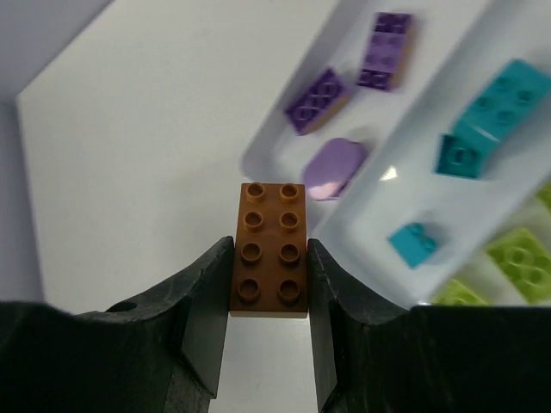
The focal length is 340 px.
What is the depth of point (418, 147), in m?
0.285
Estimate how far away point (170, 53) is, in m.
0.458
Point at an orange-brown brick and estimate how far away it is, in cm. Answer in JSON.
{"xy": [269, 283], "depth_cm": 13.6}
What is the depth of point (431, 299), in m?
0.272
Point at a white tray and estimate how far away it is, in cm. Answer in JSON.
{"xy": [276, 157], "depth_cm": 36.6}
